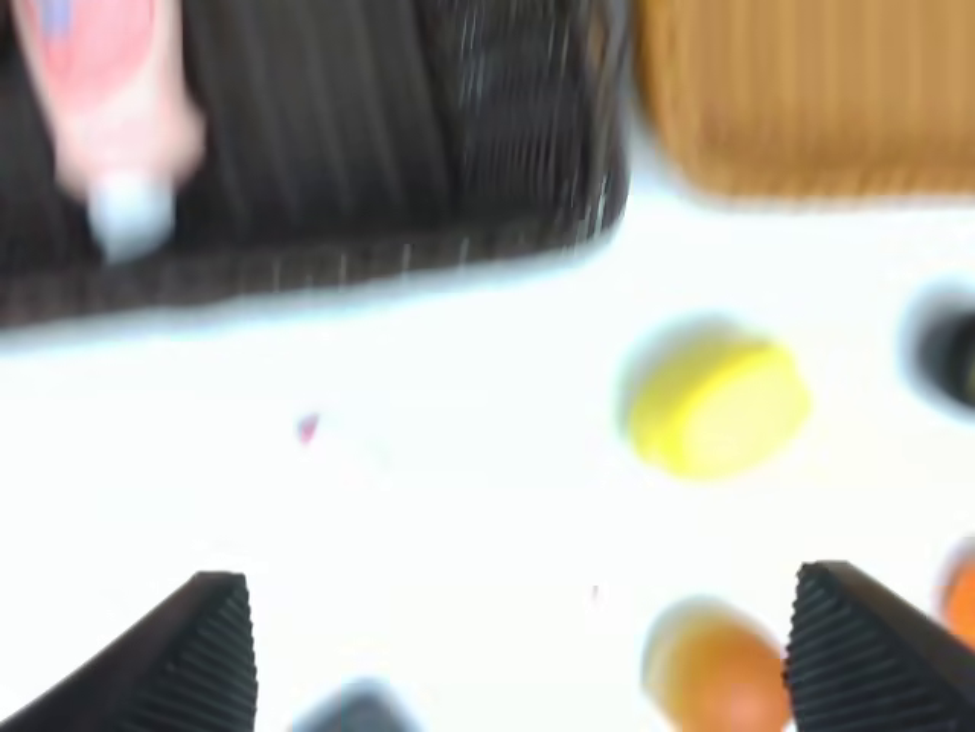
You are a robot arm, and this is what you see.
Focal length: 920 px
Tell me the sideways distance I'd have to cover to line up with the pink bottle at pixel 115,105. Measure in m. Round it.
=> It comes to 0.14 m to the left.
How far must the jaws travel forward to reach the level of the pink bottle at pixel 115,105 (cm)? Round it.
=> Estimated 24 cm.
